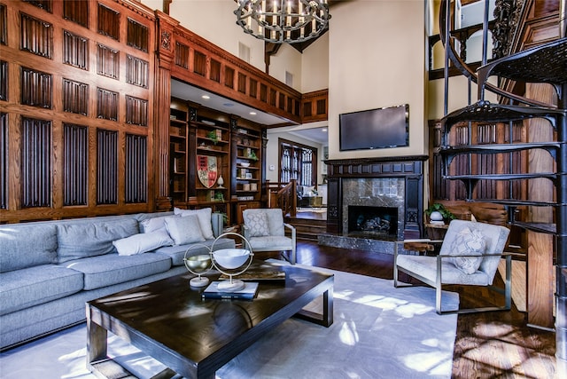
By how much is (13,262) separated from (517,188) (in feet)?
22.7

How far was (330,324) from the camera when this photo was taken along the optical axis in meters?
2.42

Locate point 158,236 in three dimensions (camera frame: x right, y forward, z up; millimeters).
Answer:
(-1439, 3346, -539)

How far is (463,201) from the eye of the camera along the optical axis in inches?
226

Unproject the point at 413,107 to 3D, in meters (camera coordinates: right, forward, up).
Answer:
(2.45, 5.50, 1.54)

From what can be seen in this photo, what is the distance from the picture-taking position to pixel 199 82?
16.9 ft

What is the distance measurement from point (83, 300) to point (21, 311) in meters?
0.41

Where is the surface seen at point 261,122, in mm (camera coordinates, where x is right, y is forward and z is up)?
(-601, 8070, 1865)

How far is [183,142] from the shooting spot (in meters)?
6.48

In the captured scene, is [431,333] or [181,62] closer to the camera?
[431,333]

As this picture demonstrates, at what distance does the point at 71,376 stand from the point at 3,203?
224 centimetres

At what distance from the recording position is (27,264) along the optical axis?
2570 millimetres

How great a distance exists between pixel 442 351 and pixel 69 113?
4410 mm

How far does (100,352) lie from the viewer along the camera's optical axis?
6.20 ft

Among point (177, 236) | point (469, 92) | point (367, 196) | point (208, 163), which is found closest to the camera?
point (469, 92)

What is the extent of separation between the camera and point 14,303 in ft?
6.79

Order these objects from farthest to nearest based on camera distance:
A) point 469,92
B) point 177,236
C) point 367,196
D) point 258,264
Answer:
1. point 367,196
2. point 177,236
3. point 258,264
4. point 469,92

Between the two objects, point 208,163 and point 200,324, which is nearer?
point 200,324

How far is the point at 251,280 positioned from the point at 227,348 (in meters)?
0.88

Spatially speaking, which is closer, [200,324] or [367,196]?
[200,324]

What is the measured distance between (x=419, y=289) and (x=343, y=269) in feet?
3.70

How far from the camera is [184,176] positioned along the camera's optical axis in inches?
256

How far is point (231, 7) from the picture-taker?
6.04 metres
